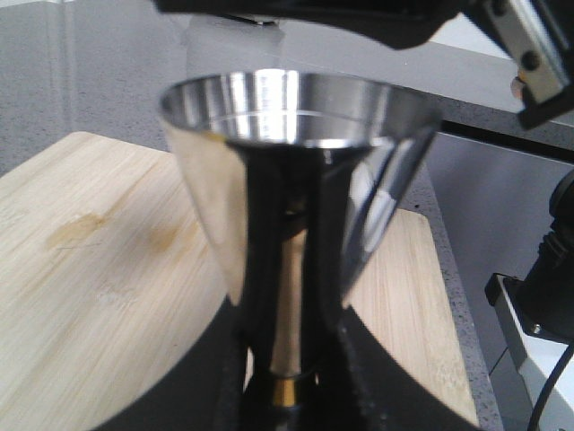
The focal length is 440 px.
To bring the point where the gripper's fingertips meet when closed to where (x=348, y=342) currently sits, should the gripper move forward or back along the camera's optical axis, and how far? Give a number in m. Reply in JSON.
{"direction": "back", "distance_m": 0.031}

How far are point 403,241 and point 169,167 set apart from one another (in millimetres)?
174

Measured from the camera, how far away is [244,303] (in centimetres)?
8.5

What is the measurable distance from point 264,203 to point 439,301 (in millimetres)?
211

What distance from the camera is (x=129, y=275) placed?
0.225 meters

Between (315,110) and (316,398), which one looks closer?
(316,398)

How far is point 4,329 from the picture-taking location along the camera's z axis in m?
0.185

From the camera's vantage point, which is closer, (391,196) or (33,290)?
(391,196)

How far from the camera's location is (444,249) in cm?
33.4

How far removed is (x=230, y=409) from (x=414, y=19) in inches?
3.87

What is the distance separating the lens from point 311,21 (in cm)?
11.1

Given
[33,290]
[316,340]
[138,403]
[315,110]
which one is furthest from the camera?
[33,290]

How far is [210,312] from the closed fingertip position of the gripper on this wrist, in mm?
106

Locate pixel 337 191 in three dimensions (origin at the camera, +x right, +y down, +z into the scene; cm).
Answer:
(0.8, -0.1, 7.0)

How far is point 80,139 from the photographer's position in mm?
335

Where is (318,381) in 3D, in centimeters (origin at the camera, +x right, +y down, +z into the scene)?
(0.5, 3.1, 7.6)

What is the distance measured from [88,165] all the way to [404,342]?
0.759 ft

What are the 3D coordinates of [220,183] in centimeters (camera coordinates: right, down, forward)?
(-1.1, -0.2, 7.4)

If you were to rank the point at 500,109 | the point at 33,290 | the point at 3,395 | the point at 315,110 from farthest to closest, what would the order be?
the point at 500,109
the point at 33,290
the point at 3,395
the point at 315,110

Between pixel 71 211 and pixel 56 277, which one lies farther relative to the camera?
pixel 71 211

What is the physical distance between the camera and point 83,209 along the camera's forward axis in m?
0.263

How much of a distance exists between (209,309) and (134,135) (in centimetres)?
23.7

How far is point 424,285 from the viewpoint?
26.2 cm

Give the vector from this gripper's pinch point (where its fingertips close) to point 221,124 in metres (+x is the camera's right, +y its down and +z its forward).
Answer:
(-0.019, -0.054, 0.012)

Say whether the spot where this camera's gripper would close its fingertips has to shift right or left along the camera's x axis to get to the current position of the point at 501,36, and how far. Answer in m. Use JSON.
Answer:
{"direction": "right", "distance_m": 0.052}

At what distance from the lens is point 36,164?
0.294m

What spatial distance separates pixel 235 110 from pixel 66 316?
0.426 feet
